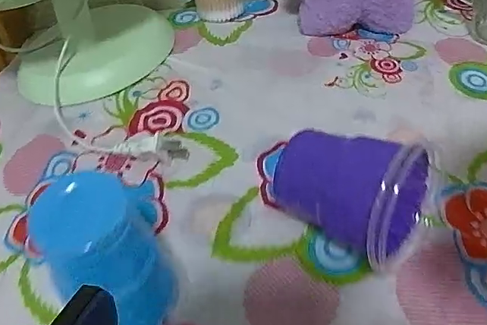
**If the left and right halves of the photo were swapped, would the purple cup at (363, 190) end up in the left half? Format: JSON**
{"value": "yes"}

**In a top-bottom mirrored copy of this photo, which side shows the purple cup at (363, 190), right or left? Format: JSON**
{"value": "right"}

